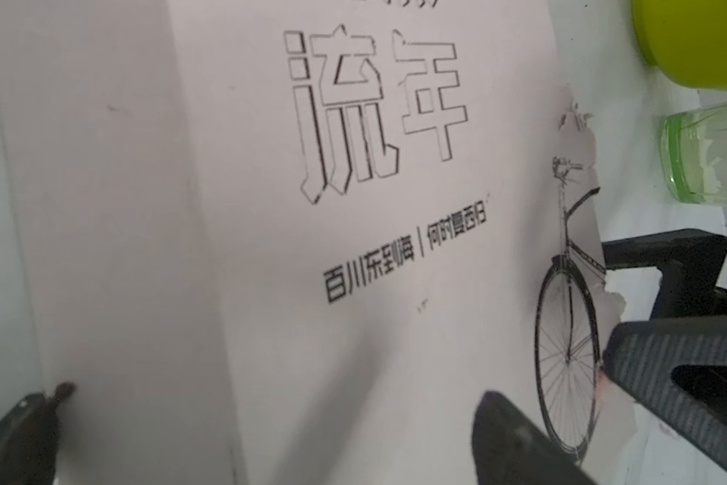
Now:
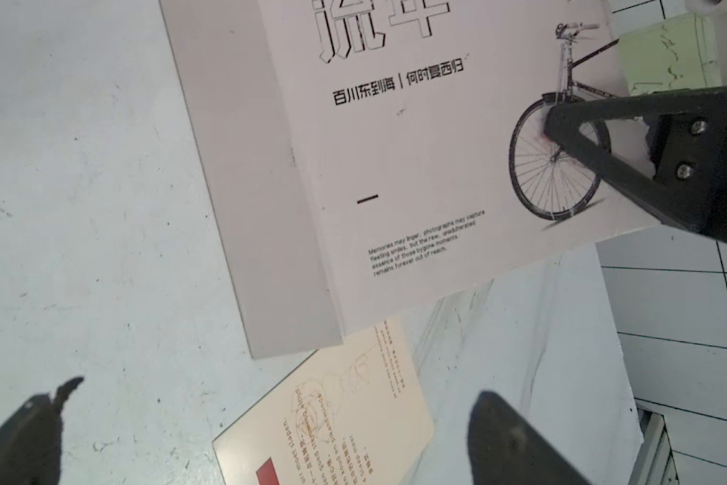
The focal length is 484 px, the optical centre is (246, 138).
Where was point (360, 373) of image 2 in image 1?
out of view
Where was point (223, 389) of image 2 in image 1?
out of view
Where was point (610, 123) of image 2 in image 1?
moved
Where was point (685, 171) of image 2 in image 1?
moved
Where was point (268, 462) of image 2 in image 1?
out of view
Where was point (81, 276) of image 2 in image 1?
out of view
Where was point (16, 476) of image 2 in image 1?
on the gripper
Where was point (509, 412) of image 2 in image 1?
on the gripper
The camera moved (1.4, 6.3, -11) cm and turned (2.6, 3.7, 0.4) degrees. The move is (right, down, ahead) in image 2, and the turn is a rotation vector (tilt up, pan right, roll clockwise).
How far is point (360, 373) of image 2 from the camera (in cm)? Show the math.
In image 1: out of view, so can't triangulate
Depth ~ 27.5 cm
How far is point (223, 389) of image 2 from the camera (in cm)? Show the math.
In image 1: out of view, so can't triangulate
Depth ~ 22.0 cm
